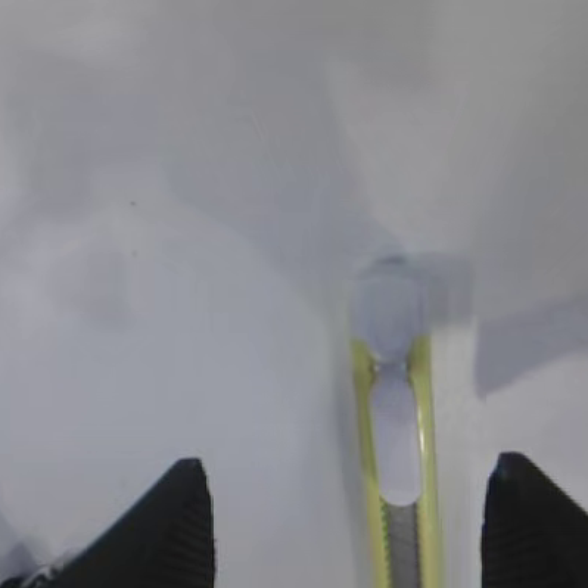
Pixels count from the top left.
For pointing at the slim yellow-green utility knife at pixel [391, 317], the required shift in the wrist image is up.
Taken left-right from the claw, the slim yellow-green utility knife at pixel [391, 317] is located 1 centimetre to the right.
